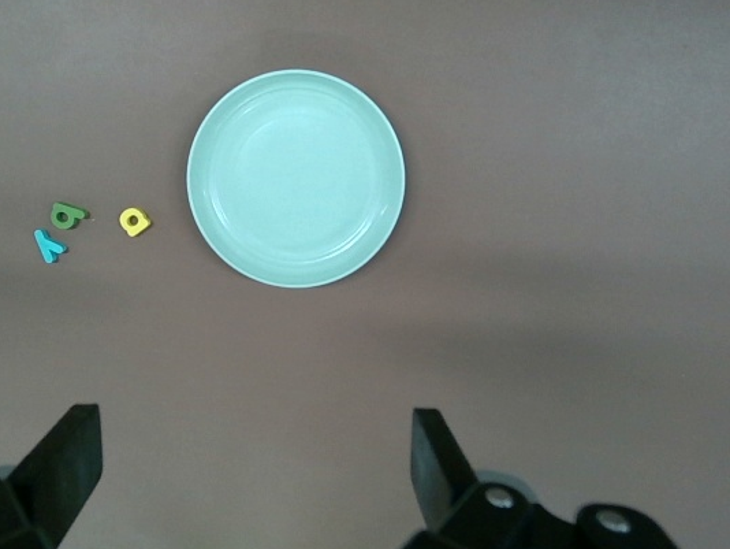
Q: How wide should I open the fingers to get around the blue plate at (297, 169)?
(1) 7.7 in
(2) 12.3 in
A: (1)
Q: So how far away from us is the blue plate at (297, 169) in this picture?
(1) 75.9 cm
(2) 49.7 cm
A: (2)
